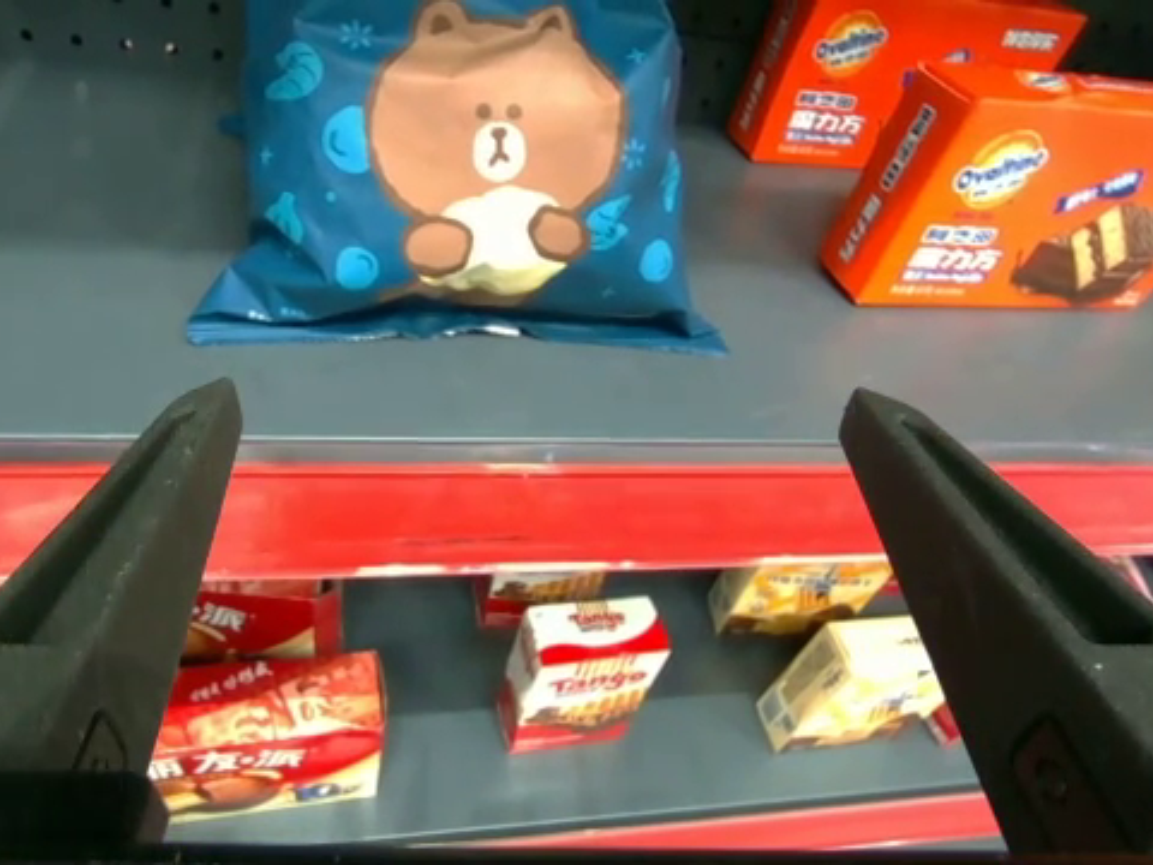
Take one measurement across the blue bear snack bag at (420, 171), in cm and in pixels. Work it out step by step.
True span ≈ 17.0 cm
Edges: (249, 168), (681, 176)
Span in pixels = √((681 − 249)² + (176 − 168)²) = 432 px
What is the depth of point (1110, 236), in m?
0.388
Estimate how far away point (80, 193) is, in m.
0.353
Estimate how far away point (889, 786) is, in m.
0.675
